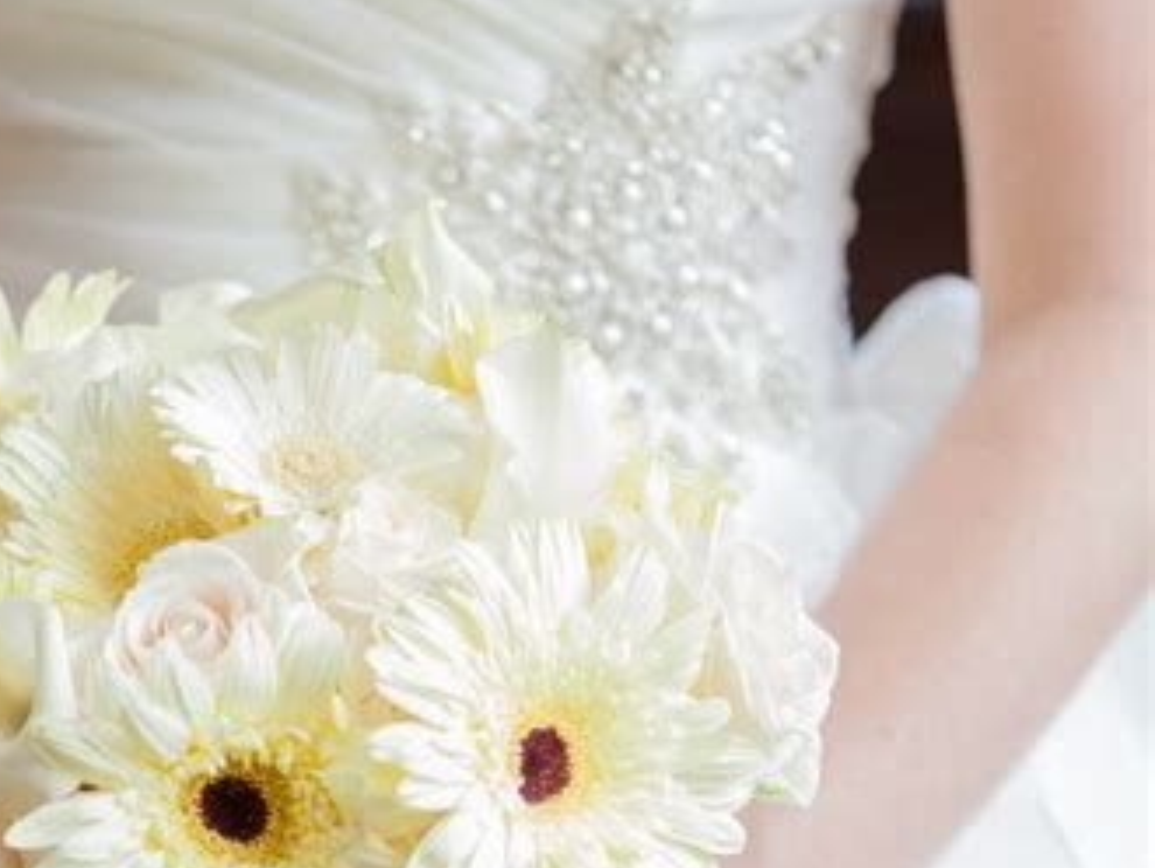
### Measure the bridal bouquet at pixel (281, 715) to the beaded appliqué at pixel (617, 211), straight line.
37.0 centimeters

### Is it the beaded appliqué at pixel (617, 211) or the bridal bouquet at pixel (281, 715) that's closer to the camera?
the bridal bouquet

